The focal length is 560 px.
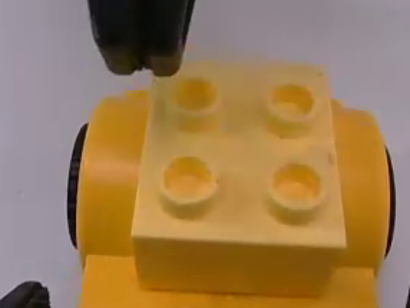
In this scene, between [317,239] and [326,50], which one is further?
[326,50]

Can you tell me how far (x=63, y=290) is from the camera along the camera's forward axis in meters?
0.119

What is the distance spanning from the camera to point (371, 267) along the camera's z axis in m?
0.100

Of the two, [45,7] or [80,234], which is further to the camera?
[45,7]

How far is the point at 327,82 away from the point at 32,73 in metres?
0.090

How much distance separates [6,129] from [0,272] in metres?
0.039

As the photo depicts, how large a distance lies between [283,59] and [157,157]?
0.262 feet

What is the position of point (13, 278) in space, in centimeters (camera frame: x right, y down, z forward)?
(-4.0, 2.6, 12.1)

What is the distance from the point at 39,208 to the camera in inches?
5.12

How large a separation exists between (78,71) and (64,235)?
0.050 m

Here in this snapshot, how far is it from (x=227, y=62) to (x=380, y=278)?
0.191 feet

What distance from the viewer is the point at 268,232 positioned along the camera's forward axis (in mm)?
84

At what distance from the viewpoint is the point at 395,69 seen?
0.157 meters

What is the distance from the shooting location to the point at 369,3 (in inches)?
6.85

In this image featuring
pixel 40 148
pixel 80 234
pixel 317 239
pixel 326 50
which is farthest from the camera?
pixel 326 50

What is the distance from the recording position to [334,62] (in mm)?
158

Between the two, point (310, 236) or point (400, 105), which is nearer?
point (310, 236)

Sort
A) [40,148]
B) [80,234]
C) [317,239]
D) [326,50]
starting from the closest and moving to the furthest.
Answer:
[317,239]
[80,234]
[40,148]
[326,50]

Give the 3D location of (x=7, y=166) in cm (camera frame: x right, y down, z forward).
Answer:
(-4.7, 0.3, 13.7)

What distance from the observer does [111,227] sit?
10.2 centimetres

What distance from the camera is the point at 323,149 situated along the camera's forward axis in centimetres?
9.1

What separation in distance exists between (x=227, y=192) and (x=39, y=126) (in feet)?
0.243

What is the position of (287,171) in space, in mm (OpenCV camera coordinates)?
(13, 3, 88)
